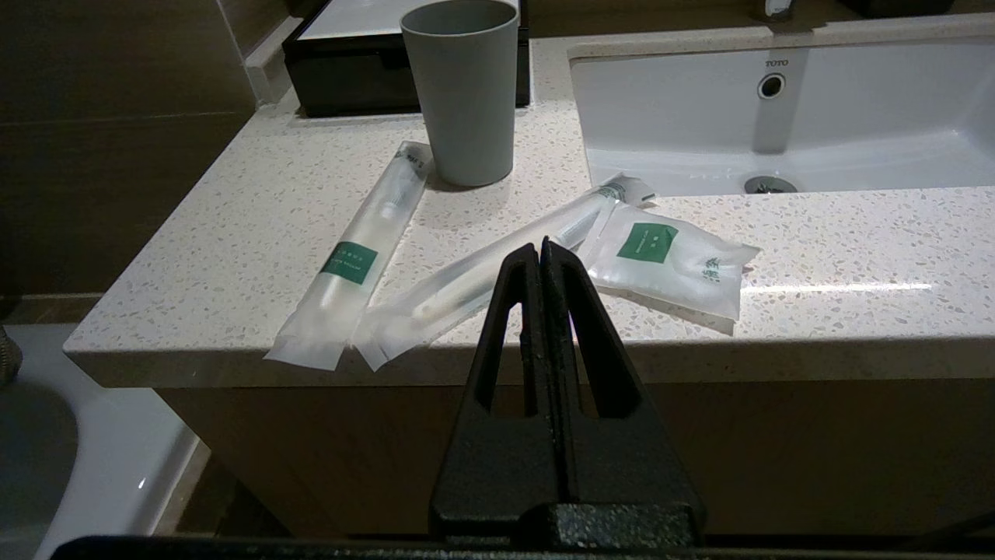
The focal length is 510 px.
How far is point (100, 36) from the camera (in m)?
0.455
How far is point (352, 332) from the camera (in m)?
0.275
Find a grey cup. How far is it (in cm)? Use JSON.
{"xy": [464, 86], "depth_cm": 31.3}
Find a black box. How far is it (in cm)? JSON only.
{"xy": [350, 62], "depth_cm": 43.4}
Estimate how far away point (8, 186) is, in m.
0.582
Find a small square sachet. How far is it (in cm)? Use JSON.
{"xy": [668, 260], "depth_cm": 27.6}
